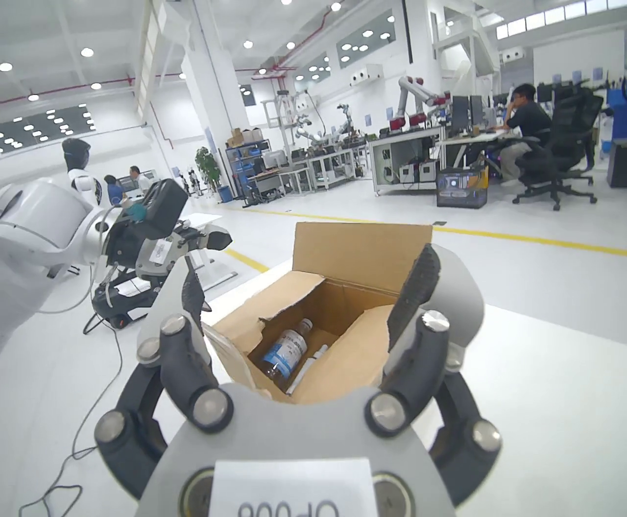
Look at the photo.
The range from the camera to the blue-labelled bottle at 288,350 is 18.1 in.
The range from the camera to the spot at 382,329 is 12.7 in.
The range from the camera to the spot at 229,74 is 191.0 in.
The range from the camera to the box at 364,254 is 15.6 in.
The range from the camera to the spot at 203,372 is 2.7 in.
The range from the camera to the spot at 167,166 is 252.8 in.
